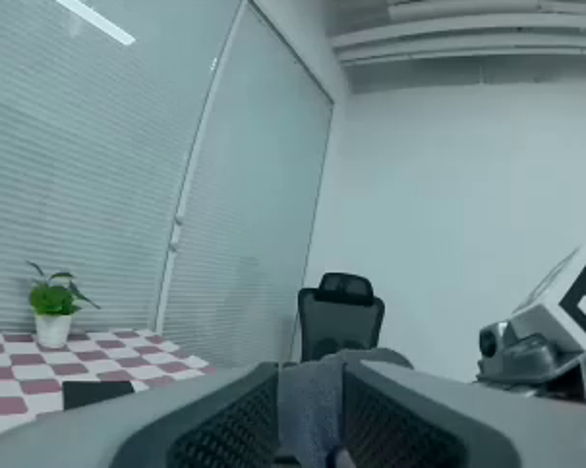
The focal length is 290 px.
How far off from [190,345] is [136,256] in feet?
1.601

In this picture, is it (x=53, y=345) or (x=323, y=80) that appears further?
(x=323, y=80)

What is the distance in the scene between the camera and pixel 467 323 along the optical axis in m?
1.596

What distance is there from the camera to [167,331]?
1.130 meters

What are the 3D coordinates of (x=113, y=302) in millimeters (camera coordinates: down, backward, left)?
(246, -944, 640)

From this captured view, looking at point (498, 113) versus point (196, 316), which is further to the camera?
point (498, 113)

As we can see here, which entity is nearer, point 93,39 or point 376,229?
point 93,39

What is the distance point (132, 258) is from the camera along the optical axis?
1002mm

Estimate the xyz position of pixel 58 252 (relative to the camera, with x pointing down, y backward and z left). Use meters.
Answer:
(0.061, -0.780, 0.729)

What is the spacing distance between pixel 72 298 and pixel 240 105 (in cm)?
112.1

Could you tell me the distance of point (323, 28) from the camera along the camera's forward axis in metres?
1.959

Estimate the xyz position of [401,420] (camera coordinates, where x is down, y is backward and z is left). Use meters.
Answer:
(0.055, -0.074, -0.031)

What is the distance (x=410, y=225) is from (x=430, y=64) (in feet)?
4.806

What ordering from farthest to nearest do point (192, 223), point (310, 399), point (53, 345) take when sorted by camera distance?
point (192, 223)
point (53, 345)
point (310, 399)

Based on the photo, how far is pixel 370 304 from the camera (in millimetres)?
1689

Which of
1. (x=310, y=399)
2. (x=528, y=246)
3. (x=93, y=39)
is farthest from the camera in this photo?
(x=528, y=246)

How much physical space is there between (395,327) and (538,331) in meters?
1.815

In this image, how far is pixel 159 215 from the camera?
42.65 inches

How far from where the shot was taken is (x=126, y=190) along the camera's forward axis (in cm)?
95.9

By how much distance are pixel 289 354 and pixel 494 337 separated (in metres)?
1.978

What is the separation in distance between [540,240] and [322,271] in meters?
1.488

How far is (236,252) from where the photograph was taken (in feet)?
4.792

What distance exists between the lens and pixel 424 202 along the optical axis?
1.872m
